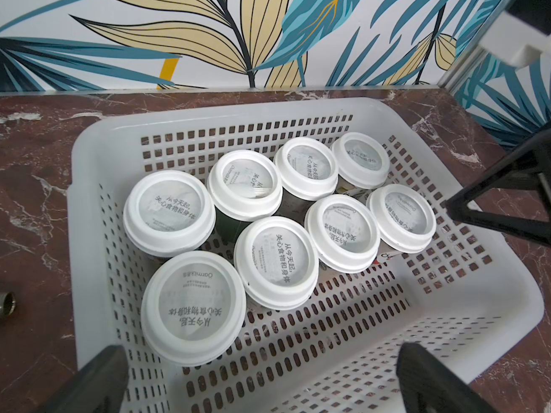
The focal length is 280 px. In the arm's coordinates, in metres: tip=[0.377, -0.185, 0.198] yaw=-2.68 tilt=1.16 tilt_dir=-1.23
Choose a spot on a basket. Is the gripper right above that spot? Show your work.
Basket: at (514, 293)
Spot straight below the gripper: (203, 403)
Gap right in the picture: about 0.257 m
Gap up in the picture: about 0.073 m
Picture right, in the arm's axes = (cos(yaw), sin(yaw)) = (cos(-2.68), sin(-2.68)) = (-0.895, -0.445)
Picture up, in the arm's axes = (-sin(yaw), cos(yaw)) = (0.445, -0.895)
Move = gap right * picture right + gap up * picture up = 0.257 * (-0.895, -0.445) + 0.073 * (0.445, -0.895) = (-0.198, -0.180) m
New position = tip + move = (0.377, -0.185) + (-0.198, -0.180) = (0.179, -0.365) m
Length of the move = sqrt((-0.198)^2 + (-0.180)^2) = 0.268 m
Lined up (within 0.02 m)? 0.268 >= 0.02, so no
